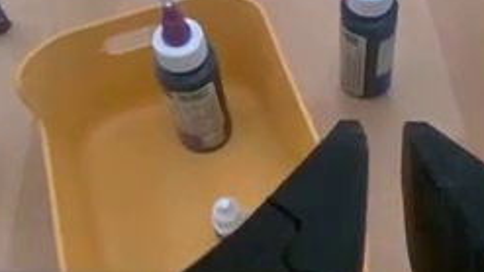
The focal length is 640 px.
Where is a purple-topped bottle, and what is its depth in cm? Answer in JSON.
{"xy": [187, 63], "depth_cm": 33.7}
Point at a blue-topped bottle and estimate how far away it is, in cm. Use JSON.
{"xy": [369, 4], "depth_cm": 36.1}
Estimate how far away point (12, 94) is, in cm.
43.6
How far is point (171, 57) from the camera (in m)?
0.332
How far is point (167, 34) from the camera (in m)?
0.333
